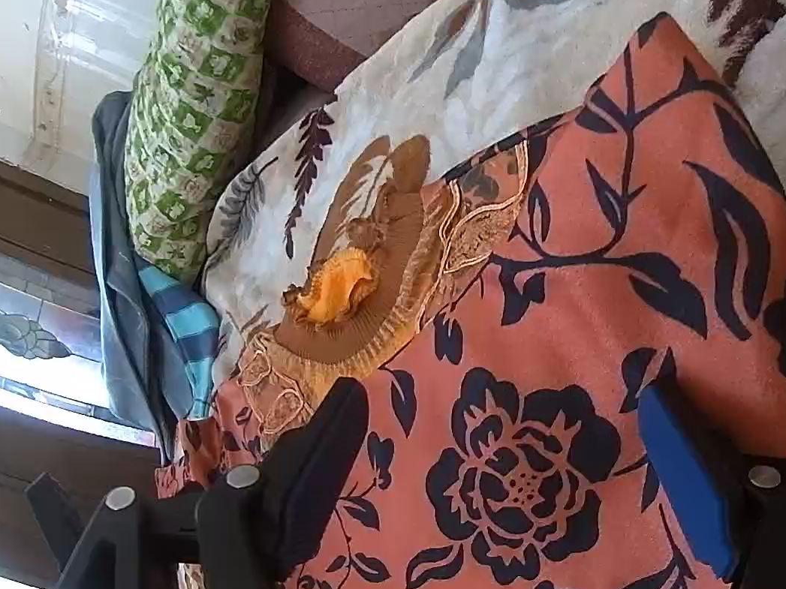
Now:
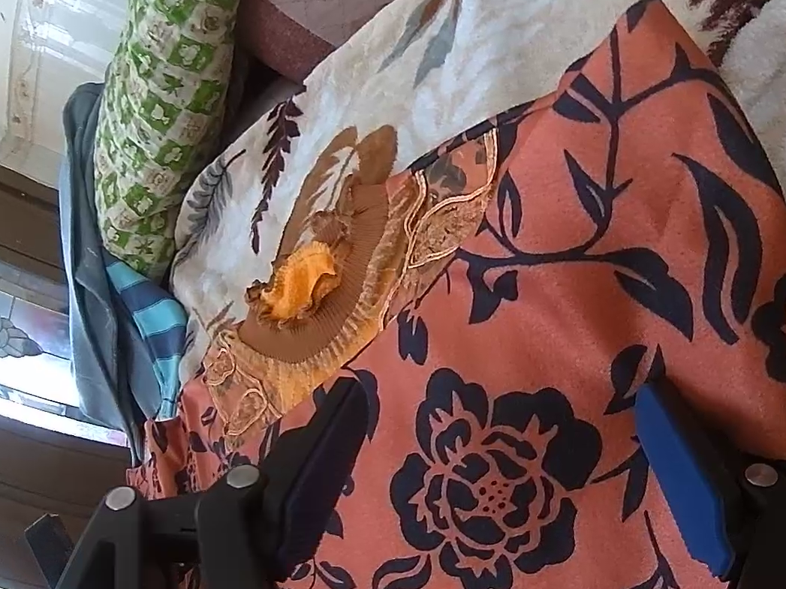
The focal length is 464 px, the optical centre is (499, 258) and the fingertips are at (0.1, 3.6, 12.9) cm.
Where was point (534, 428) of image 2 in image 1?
[560, 423]
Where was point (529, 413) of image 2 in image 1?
[556, 408]
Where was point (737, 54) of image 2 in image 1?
[752, 68]
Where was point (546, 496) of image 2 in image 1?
[571, 488]
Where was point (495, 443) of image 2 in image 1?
[524, 438]
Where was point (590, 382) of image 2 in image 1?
[608, 380]
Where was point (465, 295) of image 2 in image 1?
[497, 298]
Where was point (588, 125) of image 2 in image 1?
[606, 136]
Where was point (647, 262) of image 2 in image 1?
[659, 266]
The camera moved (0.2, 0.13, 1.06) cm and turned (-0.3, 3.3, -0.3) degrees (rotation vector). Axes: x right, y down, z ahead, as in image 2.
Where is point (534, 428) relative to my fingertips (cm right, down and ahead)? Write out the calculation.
In image 1: (560, 423)
Lens distortion: small
Without the rotation = (560, 423) rotated by (0.3, -3.3, 0.3) degrees = (532, 420)
Parallax in y = 420 - 428 = -8 px, too small to triangulate
Estimated depth ≈ 12.8 cm
Right of the camera ≈ 1.0 cm
Down from the camera ≈ 5.0 cm
From the fingertips = (right, down, depth) - fingertips = (1.0, 5.0, 12.8) - (0.1, 3.6, 12.9) = (0.9, 1.4, -0.1) cm
Between the fingers? maybe
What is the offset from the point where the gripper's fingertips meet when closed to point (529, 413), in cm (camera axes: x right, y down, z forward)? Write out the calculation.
In image 1: (556, 408)
Lens distortion: small
Without the rotation = (556, 408) rotated by (0.3, -3.3, 0.3) degrees = (528, 405)
Parallax in y = 405 - 413 = -8 px, too small to triangulate
Estimated depth ≈ 12.9 cm
Right of the camera ≈ 0.9 cm
Down from the camera ≈ 4.5 cm
From the fingertips = (right, down, depth) - fingertips = (0.9, 4.5, 12.9) - (0.1, 3.6, 12.9) = (0.8, 0.9, 0.0) cm
Between the fingers? yes
